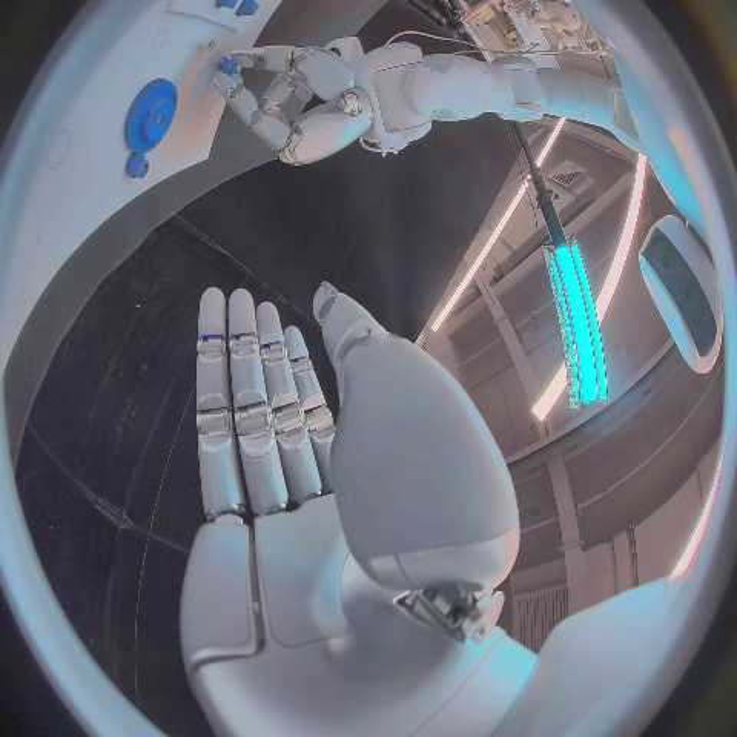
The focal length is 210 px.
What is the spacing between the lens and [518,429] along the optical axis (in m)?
2.077

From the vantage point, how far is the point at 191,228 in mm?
534

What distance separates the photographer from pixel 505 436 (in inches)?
86.09

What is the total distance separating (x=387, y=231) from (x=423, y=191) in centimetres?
22.1

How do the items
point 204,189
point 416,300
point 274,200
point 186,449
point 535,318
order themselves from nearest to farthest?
point 204,189 < point 186,449 < point 274,200 < point 416,300 < point 535,318

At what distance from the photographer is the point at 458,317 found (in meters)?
2.916

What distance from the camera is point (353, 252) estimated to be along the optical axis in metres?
0.873

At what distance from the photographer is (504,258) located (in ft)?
8.301

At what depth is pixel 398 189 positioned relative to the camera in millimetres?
739

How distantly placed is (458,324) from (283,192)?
2.888 m

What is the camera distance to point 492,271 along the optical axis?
2.629 m

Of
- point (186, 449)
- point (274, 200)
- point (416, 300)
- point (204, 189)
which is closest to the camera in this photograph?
point (204, 189)

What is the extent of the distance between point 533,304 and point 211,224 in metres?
3.263

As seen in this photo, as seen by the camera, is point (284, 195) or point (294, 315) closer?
point (284, 195)

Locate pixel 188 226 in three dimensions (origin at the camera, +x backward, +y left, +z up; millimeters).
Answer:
(-522, 622, 409)

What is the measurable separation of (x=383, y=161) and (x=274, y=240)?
1.631 ft

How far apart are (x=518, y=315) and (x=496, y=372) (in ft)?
2.349

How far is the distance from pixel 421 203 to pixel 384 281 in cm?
35.9

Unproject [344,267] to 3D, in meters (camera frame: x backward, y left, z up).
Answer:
(-0.906, 0.075, 0.368)

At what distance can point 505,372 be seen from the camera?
2315 mm

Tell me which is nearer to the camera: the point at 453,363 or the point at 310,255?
the point at 310,255

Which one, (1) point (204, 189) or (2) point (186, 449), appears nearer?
(1) point (204, 189)

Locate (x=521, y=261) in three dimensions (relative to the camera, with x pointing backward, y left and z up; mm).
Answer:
(-2316, -2320, 1235)
